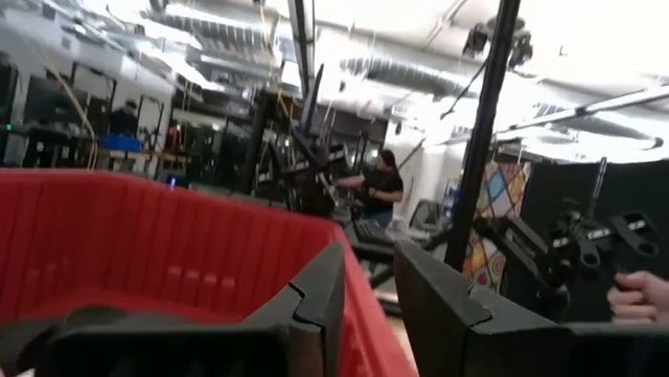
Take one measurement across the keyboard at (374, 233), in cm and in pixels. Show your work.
Physical span ≈ 14.5 cm
Edge pixels: (354, 230), (387, 236)
Span in the image = √((387 - 354)² + (236 - 230)²) = 34 px
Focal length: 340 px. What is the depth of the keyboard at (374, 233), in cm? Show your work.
Distance = focal length × physical span / span in the image = 340 × 14.5 / 34 = 145.0 cm
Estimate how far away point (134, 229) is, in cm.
60.2
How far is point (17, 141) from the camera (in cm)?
468.5
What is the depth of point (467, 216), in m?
0.807
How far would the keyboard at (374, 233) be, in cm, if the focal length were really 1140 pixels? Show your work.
Distance = focal length × physical span / span in the image = 1140 × 14.5 / 34 = 486.2 cm
